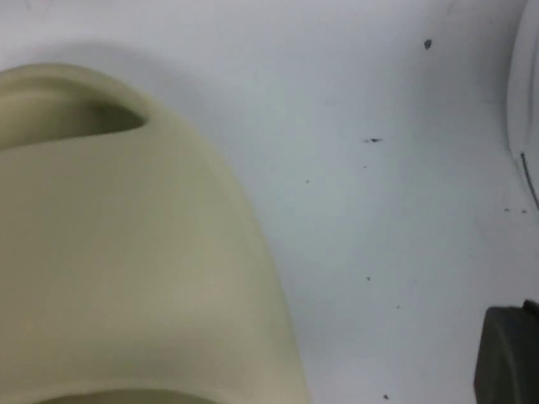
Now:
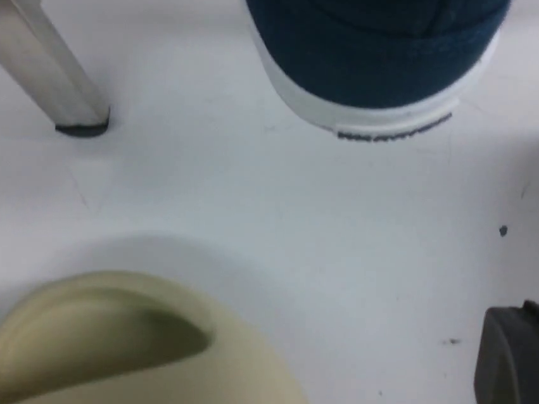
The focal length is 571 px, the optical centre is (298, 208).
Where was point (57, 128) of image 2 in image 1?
out of view
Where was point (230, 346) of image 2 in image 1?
[167, 130]
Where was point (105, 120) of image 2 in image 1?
out of view
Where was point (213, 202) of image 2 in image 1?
[155, 10]
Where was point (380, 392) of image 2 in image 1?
[304, 184]
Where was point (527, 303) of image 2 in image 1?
on the gripper
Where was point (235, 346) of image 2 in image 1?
[171, 132]
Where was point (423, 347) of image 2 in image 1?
[345, 147]
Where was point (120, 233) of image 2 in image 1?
[66, 37]
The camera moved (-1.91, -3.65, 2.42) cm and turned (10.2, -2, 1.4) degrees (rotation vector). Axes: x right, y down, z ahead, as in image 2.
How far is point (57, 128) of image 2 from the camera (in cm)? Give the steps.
Match in image 1: out of view, so can't triangulate
Depth: about 25.0 cm
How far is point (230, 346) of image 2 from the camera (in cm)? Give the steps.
Match in image 1: (167, 130)
Lens distortion: small
Corrected for the turn = (167, 130) rotated by (-10.2, 2, -1.4) degrees = (188, 235)
Parallax in y = 235 - 346 = -111 px
Pixels from centre = 235 - 208 = 27 px
Depth = (focal length * move down - pixels from centre * move ahead) / parallax = (571 * (-3.65) - 27 * 2.42) / (-111) = (-2084.15 - 65.34) / (-111) = -2149.49 / (-111) = 19.4 cm
